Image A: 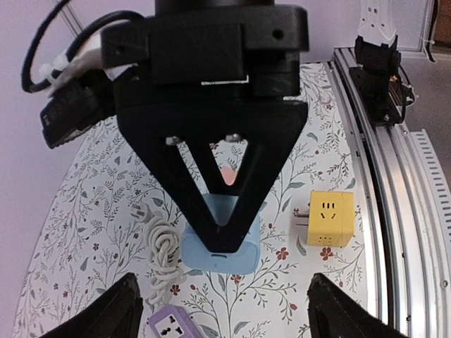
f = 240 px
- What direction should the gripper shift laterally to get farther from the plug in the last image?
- Left
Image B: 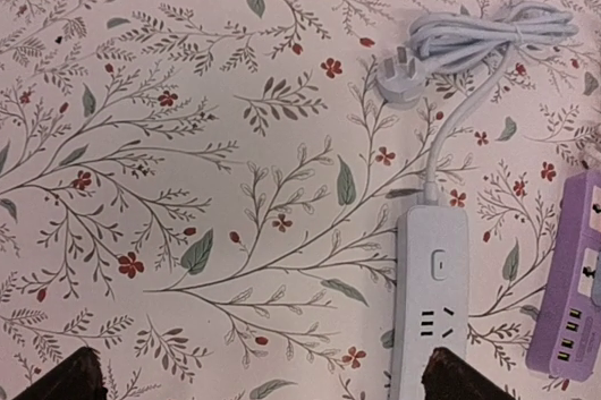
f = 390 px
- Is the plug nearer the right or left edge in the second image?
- Right
